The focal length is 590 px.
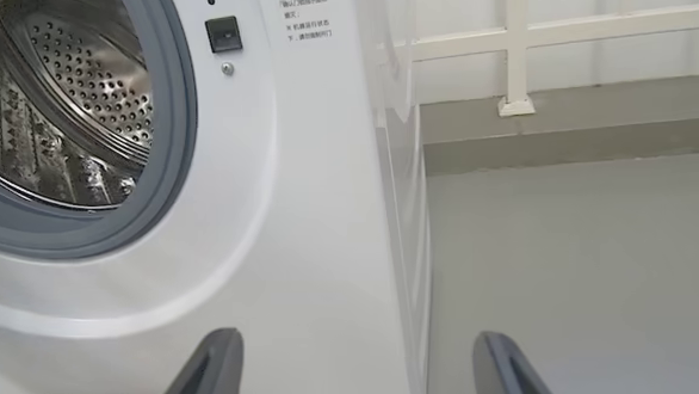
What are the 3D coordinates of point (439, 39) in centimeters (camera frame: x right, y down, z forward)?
(16.4, -28.1, 109.3)

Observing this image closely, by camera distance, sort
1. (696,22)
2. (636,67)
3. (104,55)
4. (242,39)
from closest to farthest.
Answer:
(242,39), (104,55), (696,22), (636,67)

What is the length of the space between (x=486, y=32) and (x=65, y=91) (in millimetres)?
721

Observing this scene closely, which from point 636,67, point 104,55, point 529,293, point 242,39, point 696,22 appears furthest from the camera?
point 636,67

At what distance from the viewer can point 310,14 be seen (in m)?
0.356

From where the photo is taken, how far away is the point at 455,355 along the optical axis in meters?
0.702

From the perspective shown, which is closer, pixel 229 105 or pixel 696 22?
pixel 229 105

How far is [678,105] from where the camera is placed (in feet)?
3.596

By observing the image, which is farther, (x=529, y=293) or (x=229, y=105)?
(x=529, y=293)

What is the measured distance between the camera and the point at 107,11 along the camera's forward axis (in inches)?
26.16

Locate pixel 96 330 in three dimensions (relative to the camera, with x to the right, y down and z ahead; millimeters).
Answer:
(-227, 120, 515)

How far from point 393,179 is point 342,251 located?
0.068m

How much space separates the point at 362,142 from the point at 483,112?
2.700ft

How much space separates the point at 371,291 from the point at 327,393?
0.123 metres

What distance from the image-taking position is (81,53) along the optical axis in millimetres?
681

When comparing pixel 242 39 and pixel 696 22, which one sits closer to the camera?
pixel 242 39

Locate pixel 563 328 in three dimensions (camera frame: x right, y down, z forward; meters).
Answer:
(0.265, 0.163, 0.717)

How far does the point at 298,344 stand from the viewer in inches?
19.02

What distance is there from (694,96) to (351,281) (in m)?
0.970

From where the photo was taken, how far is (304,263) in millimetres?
441

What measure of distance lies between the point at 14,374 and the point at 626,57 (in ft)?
3.876

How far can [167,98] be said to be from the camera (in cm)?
40.5

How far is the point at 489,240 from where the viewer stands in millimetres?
915
